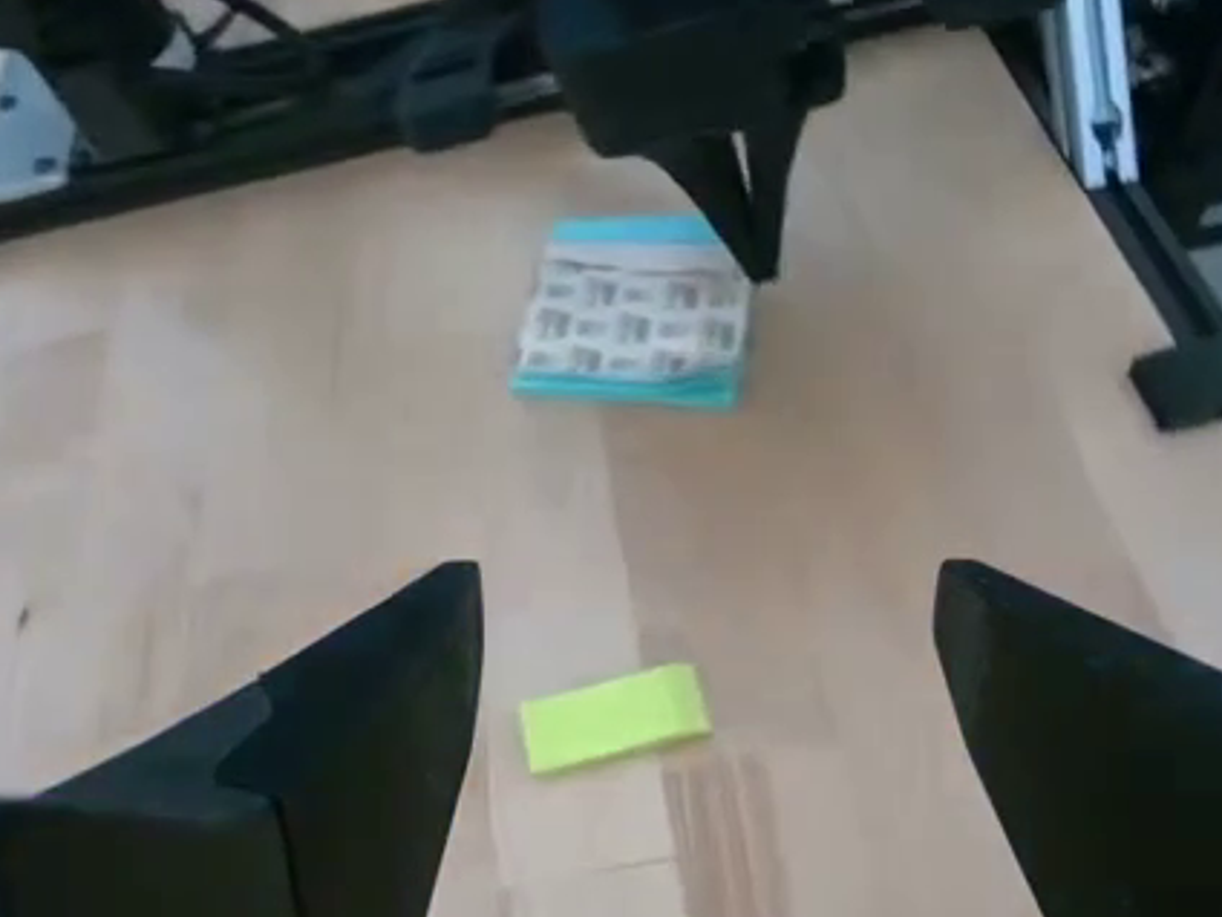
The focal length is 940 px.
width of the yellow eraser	2 centimeters
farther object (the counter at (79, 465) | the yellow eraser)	the counter
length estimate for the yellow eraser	5 centimeters
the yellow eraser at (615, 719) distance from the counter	22 centimeters
